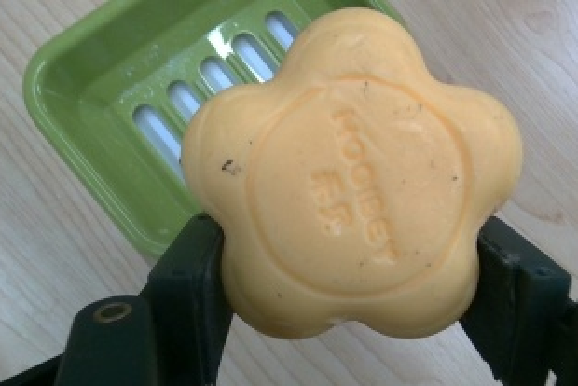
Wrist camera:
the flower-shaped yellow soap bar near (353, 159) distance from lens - 66 millimeters
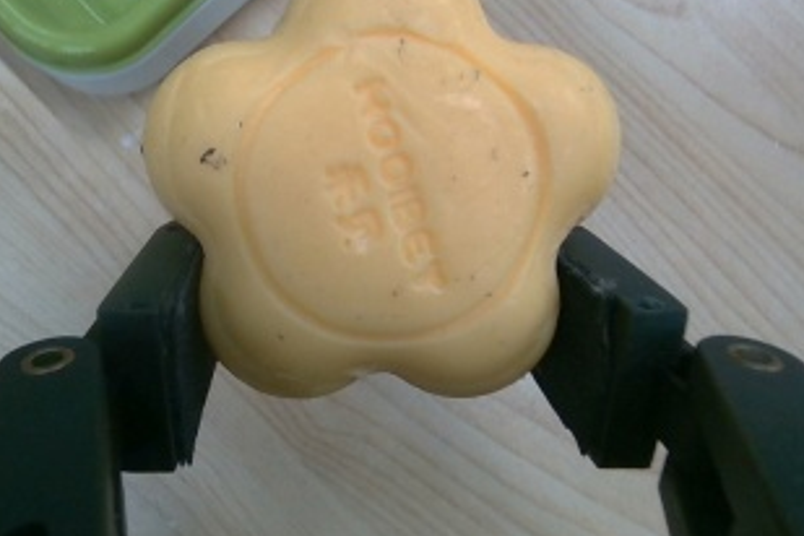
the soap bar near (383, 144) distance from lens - 66 millimeters
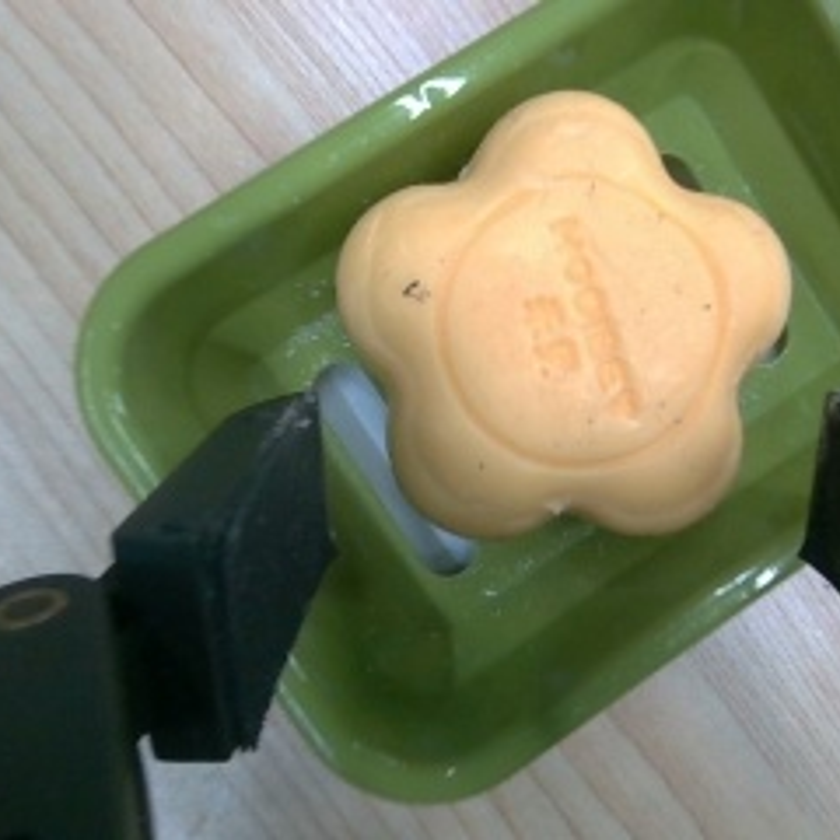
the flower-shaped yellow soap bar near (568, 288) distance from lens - 93 millimeters
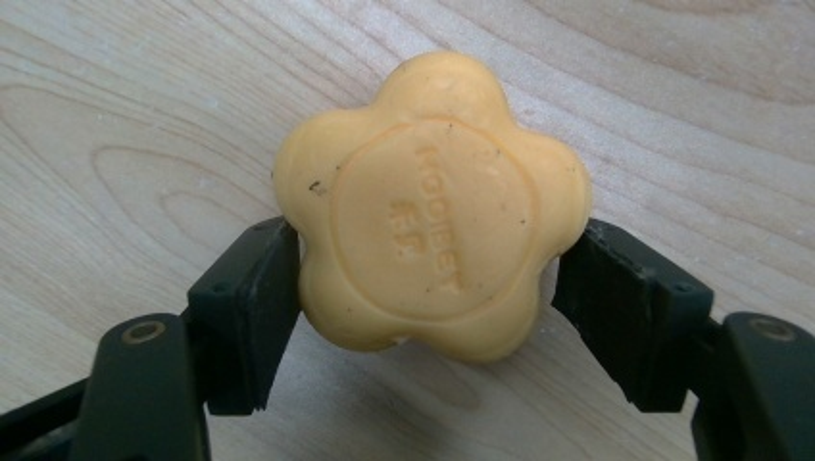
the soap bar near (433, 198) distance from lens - 68 millimeters
